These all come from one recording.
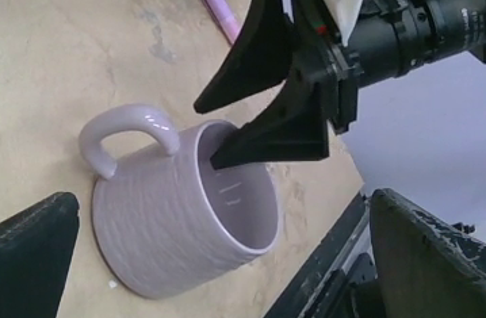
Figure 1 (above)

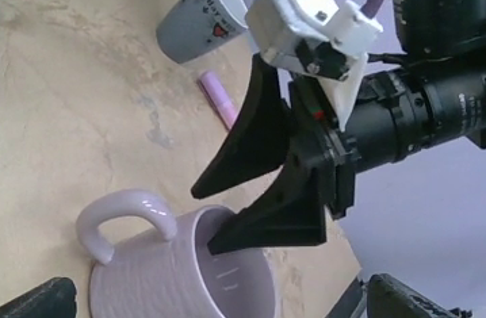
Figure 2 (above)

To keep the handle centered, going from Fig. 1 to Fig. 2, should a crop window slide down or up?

Down

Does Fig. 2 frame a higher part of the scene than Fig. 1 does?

Yes

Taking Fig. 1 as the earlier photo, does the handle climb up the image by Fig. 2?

No

